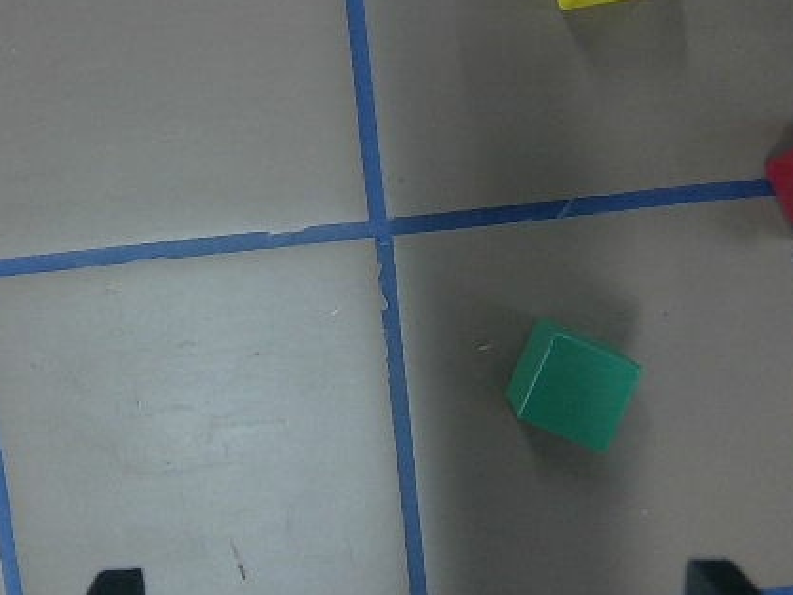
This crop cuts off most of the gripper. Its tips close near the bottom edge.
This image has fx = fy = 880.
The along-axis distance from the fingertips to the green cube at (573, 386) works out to 28.9 centimetres.
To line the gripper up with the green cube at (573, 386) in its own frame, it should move 10.5 centimetres right and 3.6 centimetres down.
